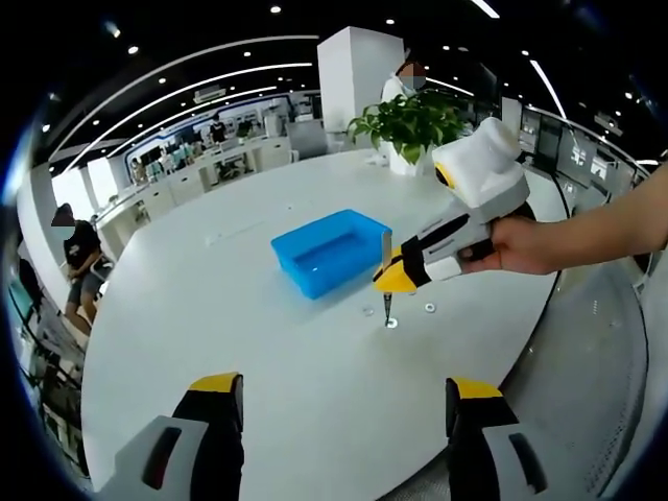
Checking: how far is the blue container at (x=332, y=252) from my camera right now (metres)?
Close to 0.40 metres.

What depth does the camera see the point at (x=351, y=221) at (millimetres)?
I'd say 429 millimetres.

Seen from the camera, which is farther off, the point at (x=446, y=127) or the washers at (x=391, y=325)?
The point at (x=446, y=127) is the farther one.

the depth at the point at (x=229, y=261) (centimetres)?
It's 42 centimetres away.

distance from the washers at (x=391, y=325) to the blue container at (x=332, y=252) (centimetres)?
18 centimetres

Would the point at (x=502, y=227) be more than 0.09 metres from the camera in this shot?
Yes

